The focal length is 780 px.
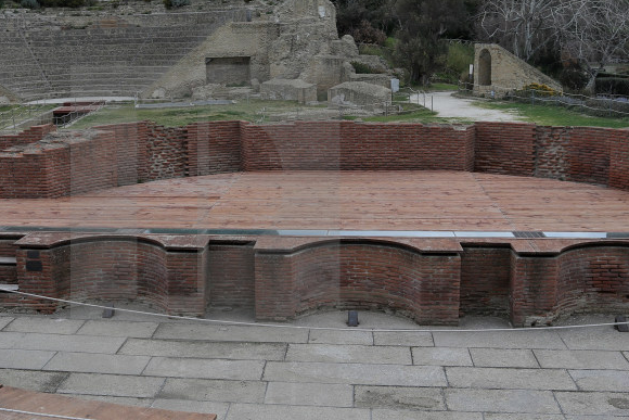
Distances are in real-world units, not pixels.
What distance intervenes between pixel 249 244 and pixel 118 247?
1.27m

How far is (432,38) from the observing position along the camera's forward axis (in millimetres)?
34157

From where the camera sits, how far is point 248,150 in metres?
11.3

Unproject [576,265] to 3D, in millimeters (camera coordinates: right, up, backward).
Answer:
(2266, -477, -7269)

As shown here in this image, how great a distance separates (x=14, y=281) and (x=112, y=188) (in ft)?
9.82

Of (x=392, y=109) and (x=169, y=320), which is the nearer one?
(x=169, y=320)

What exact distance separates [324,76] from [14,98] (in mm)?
11534

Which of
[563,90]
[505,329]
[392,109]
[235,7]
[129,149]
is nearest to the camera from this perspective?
[505,329]

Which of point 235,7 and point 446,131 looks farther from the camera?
point 235,7

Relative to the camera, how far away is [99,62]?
1158 inches

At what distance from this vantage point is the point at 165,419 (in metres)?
3.47

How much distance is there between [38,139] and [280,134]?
11.4 feet

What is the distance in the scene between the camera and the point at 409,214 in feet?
27.1

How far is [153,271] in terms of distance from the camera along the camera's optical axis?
7.17 m

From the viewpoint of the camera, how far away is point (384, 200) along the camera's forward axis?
8.98 metres

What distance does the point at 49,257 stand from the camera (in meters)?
6.94

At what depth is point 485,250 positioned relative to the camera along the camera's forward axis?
7.18 meters

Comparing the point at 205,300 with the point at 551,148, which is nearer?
the point at 205,300

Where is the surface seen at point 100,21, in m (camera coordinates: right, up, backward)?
(-9.54, 8.45, -33.79)

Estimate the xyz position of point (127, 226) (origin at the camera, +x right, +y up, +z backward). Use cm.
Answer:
(-188, -17, -771)

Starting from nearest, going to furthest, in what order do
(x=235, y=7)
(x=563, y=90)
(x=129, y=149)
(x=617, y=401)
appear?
(x=617, y=401) < (x=129, y=149) < (x=563, y=90) < (x=235, y=7)

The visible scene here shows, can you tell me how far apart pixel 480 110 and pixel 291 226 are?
17.1 metres

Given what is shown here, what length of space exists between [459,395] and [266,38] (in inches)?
1078
